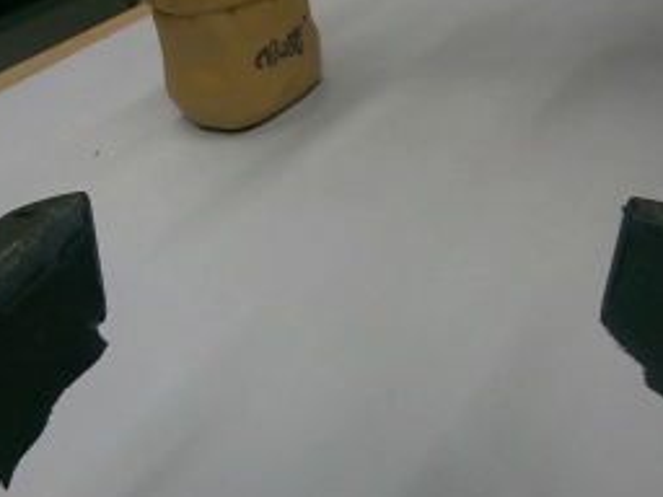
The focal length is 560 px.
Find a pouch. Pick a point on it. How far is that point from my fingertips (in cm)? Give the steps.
Where the fingertips would meet: at (363, 253), depth ≈ 11.2 cm
Pouch: at (236, 42), depth ≈ 25.7 cm
Ahead = object depth - fingertip depth = 25.7 - 11.2 = 14.5 cm
Right of the fingertips ≈ -4.5 cm
Down from the fingertips ≈ -9.4 cm
Distance = sqrt(ahead^2 + right^2 + down^2) = sqrt(14.5^2 + (-4.5)^2 + (-9.4)^2) = 17.9 cm
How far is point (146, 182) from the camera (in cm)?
26.8
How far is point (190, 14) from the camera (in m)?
0.251
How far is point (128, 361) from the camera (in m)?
0.187
